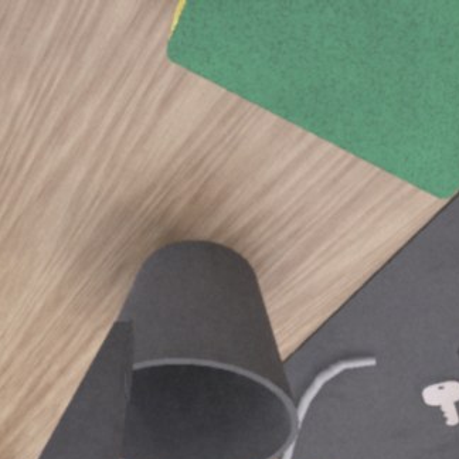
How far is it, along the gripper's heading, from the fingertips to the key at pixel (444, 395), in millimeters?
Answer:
91
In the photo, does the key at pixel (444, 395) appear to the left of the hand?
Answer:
no
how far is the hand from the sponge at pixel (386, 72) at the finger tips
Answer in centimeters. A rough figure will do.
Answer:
8
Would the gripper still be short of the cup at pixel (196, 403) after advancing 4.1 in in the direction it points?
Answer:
no
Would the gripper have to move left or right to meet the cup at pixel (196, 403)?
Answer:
left
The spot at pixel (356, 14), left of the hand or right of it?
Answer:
right
